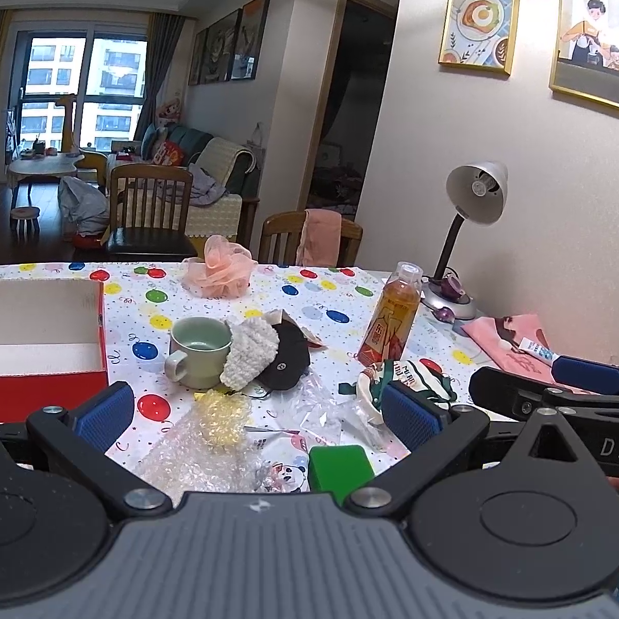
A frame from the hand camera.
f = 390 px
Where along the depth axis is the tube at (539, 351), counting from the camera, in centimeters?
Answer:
74.6 centimeters
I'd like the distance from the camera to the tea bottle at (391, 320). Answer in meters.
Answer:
0.587 meters
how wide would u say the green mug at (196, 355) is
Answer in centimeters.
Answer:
6.6 centimeters
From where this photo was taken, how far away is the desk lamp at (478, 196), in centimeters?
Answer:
72.0 centimeters
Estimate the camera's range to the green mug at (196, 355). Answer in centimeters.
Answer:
48.1 centimeters
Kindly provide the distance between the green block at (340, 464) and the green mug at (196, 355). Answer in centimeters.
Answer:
22.0 centimeters
